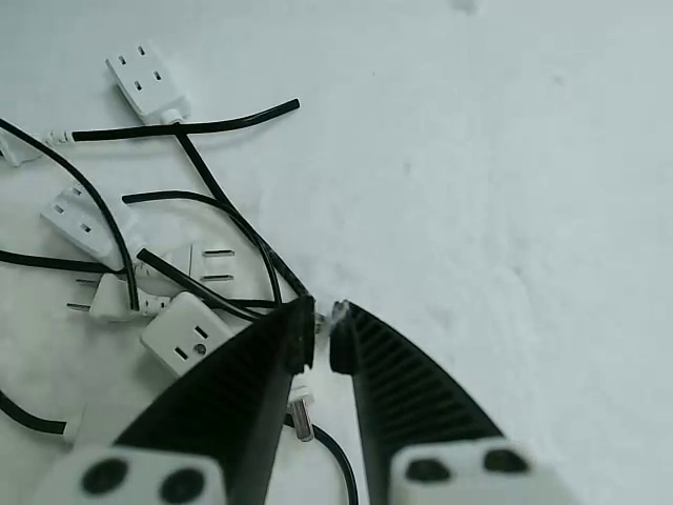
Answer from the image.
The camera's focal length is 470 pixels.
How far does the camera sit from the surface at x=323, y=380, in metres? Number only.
0.222
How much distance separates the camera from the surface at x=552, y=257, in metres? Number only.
0.242
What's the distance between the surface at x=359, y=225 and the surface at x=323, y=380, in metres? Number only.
0.082
